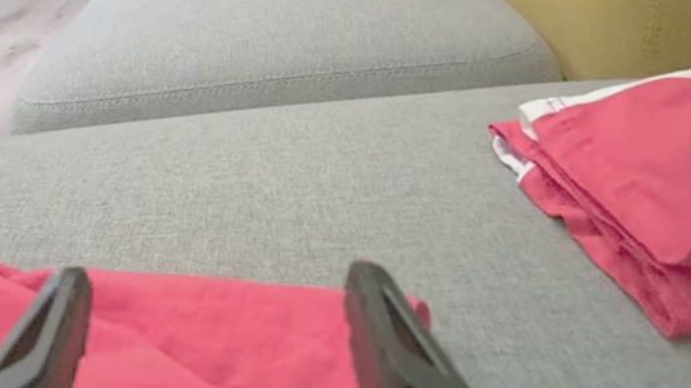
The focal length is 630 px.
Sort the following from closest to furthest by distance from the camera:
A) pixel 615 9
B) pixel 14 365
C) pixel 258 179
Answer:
pixel 14 365
pixel 258 179
pixel 615 9

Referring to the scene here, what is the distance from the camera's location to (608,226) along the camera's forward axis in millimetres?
264

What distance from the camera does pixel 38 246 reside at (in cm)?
26.3

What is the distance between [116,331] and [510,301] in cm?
14.0

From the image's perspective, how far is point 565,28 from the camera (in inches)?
26.24

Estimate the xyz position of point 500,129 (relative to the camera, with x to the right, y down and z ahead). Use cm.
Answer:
(7.5, -3.2, 34.1)

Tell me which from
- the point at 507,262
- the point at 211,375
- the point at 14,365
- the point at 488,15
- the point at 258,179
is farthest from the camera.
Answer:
the point at 488,15

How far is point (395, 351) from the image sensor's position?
0.088 metres

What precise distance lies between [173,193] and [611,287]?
19.1 cm

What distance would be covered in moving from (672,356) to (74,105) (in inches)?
20.51

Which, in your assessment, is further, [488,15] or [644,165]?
[488,15]

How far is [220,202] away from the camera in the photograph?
0.298m

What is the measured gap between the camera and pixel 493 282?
24.9 cm

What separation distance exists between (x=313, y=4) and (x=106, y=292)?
53.1cm

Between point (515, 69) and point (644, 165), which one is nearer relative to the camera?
point (644, 165)

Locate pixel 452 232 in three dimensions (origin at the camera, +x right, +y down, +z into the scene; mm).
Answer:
(43, 17, 277)

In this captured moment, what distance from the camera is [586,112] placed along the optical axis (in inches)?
12.32

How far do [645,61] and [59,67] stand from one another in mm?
539

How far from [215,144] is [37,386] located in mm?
295

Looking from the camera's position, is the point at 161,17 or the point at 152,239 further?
the point at 161,17

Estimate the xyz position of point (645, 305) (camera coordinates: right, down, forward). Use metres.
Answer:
(0.101, 0.039, 0.239)

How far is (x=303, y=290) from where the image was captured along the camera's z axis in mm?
223

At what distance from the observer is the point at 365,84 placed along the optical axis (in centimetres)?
59.7
